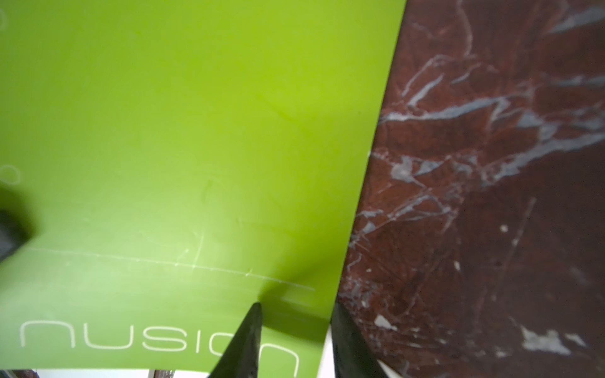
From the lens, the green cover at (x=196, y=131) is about 8.1 centimeters away.
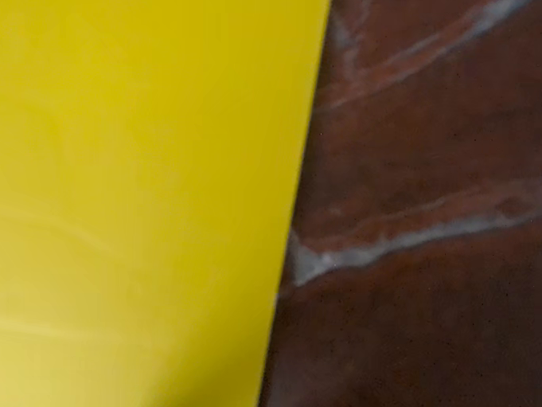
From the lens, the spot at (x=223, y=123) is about 8.0 centimeters away.
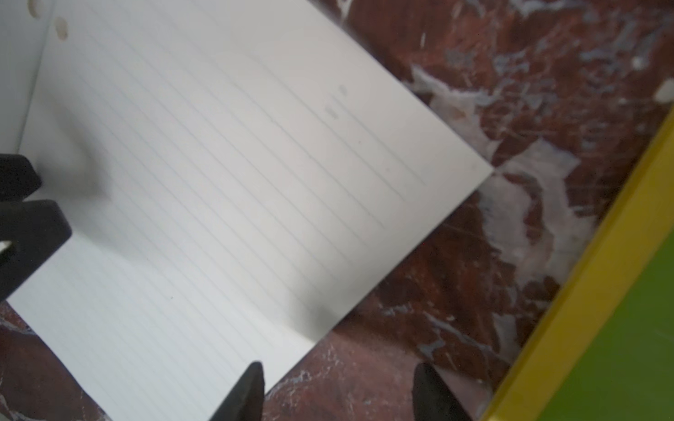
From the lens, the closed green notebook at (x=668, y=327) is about 7.5 centimeters away.
